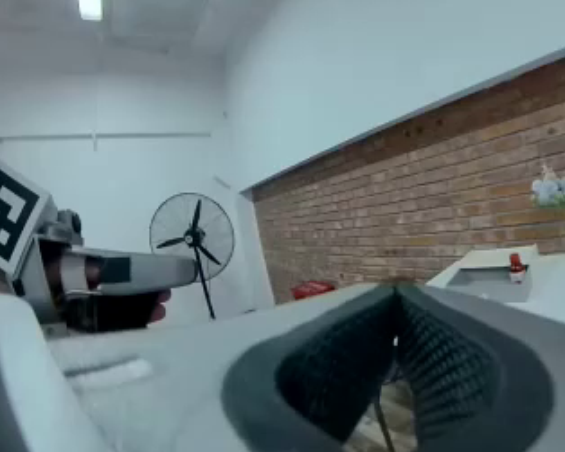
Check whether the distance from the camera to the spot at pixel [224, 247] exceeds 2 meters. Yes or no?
Yes
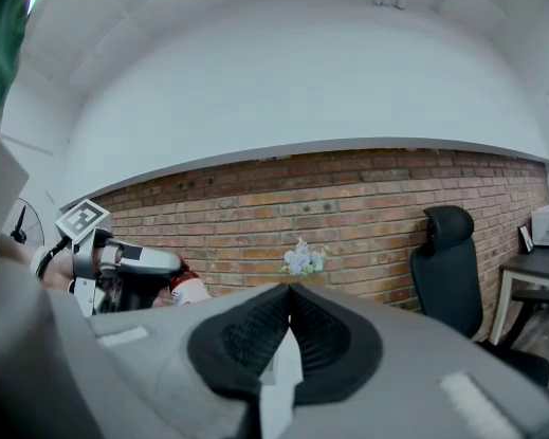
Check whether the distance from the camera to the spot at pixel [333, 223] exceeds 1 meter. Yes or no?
No
